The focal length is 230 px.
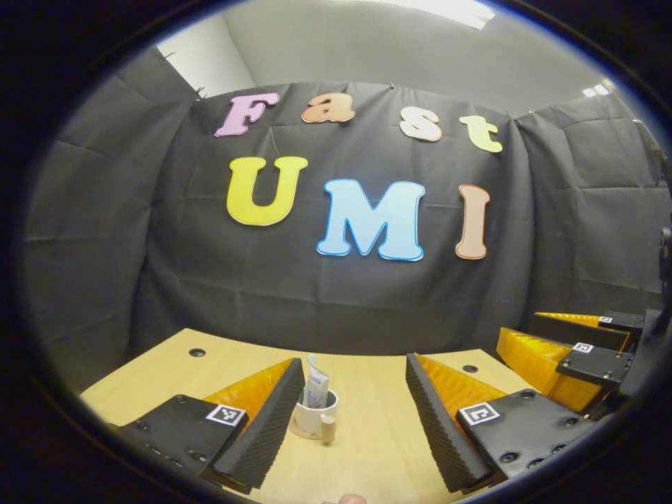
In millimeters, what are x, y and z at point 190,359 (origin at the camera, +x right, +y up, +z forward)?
(-482, -380, 526)

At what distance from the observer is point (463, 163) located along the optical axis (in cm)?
87.7

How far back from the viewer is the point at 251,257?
89.7 centimetres

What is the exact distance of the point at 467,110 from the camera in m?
0.901

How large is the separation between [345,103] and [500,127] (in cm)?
93.7

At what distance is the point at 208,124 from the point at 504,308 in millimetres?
1970

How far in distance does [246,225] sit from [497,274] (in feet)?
3.806

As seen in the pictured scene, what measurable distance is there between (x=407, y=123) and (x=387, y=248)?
0.737 metres

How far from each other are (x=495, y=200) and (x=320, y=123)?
3.167 feet

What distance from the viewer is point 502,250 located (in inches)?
32.97

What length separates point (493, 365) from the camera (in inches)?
23.12

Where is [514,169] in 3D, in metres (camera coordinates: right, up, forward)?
(0.944, 0.529, 0.839)

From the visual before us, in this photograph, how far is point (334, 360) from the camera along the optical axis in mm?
721

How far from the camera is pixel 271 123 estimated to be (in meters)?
0.957

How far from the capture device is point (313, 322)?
865mm

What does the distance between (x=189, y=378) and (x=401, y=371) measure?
2.230ft

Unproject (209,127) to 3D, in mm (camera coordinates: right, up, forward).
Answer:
(-766, 836, 966)

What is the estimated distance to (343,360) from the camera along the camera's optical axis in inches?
28.51
